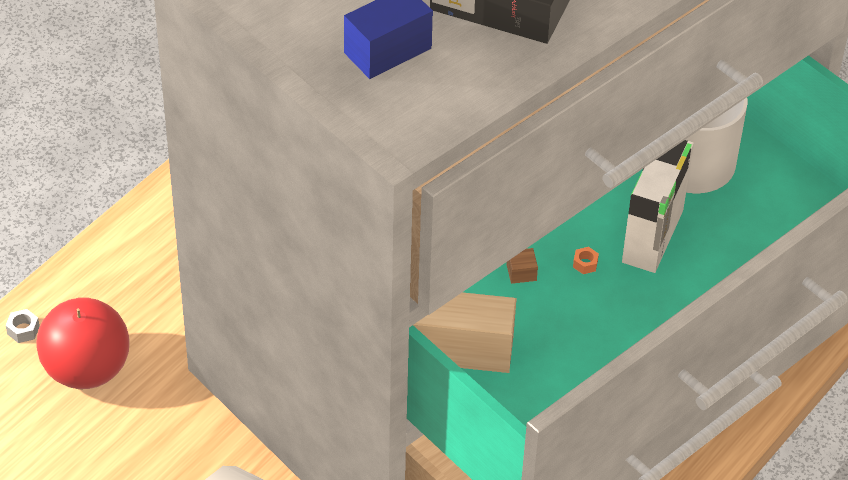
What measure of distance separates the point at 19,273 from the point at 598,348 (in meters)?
1.25

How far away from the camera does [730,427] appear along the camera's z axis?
204.1 centimetres

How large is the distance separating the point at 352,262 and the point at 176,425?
0.40m

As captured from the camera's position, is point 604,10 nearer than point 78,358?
Yes

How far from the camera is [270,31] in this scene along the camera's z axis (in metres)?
1.67

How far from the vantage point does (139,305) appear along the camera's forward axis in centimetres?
211.6

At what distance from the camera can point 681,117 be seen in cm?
179.2

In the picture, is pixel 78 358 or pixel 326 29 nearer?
pixel 326 29

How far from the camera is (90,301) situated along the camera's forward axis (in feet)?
6.66

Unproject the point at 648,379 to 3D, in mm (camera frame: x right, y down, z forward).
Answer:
(168, 105, 1743)

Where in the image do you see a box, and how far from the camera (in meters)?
[657,207], 1.868 meters

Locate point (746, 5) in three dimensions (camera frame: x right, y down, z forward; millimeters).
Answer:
(243, -177, 1754)

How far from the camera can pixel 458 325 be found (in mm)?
1823

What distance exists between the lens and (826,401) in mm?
2838

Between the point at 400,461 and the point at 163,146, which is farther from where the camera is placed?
the point at 163,146

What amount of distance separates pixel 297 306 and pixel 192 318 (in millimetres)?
213

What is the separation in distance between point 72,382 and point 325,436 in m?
0.26

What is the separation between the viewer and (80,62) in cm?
318.5
